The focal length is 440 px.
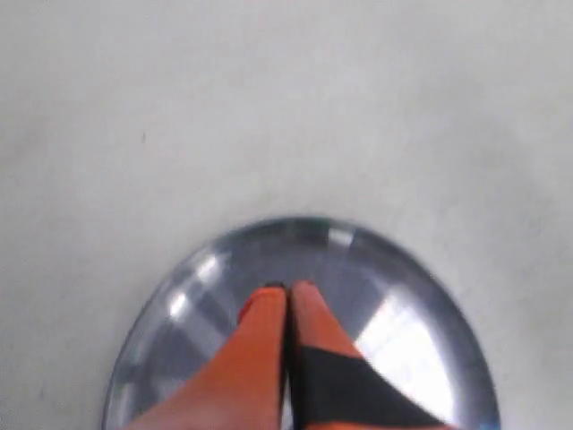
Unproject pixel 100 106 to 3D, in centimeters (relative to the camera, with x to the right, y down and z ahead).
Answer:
(-16.2, -7.8, 39.0)

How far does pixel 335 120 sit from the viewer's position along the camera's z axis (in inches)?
15.08

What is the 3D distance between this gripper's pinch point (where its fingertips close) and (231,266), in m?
0.21

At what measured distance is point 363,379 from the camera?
73mm

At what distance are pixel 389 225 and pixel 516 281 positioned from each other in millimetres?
108

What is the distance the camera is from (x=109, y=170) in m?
0.37

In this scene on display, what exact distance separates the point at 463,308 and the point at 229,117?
0.801ft

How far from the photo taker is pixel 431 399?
30.4 cm

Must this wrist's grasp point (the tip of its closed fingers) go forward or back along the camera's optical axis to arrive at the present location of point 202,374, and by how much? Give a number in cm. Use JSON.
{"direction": "back", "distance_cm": 4.7}

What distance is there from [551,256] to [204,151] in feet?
0.97

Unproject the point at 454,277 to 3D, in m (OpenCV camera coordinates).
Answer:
(0.131, 0.063, 0.342)

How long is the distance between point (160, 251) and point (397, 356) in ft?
0.63

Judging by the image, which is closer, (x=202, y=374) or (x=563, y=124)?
(x=202, y=374)

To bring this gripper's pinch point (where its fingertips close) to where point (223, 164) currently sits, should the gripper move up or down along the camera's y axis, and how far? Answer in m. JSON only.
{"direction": "up", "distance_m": 0.058}

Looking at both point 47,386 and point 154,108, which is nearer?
point 47,386

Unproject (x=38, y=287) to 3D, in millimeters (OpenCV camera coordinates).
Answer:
(-184, 68, 332)

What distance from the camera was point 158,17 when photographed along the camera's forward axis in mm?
424

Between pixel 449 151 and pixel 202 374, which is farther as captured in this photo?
pixel 449 151

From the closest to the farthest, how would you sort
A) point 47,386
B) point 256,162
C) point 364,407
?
point 364,407 < point 47,386 < point 256,162

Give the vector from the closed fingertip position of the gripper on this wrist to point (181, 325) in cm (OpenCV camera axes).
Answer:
(-7.6, 6.2, 19.8)

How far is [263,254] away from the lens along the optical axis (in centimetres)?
33.2

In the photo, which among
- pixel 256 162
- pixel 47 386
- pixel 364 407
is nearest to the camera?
pixel 364 407

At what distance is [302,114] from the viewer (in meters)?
0.39

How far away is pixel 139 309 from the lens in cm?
32.6

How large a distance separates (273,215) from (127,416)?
17.1cm

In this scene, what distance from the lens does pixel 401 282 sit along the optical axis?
325 millimetres

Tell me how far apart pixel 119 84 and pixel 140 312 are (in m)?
0.20
